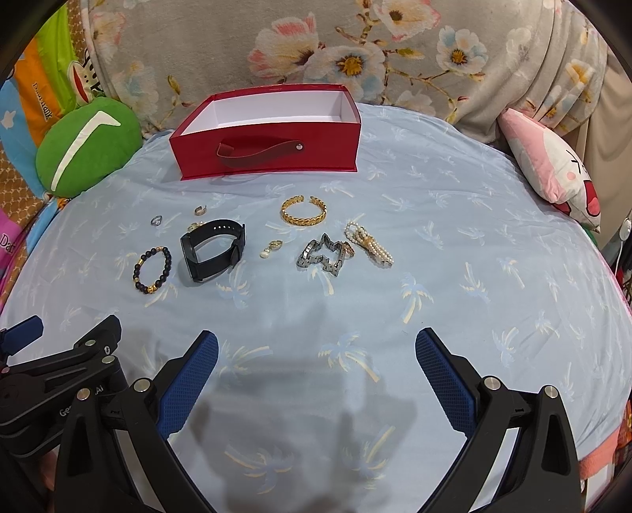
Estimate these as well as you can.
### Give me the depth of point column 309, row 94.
That's 47.5 centimetres.

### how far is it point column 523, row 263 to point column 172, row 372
About 41.6 centimetres.

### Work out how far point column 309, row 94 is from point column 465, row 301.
The distance is about 53.7 centimetres.

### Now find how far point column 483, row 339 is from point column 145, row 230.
I'd say 45.4 centimetres.

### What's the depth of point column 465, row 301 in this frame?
Its depth is about 22.9 centimetres.

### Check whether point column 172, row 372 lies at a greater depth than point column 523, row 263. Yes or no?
no

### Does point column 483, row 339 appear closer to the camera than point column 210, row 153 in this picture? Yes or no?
yes

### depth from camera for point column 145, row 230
It's about 29.7 centimetres away.

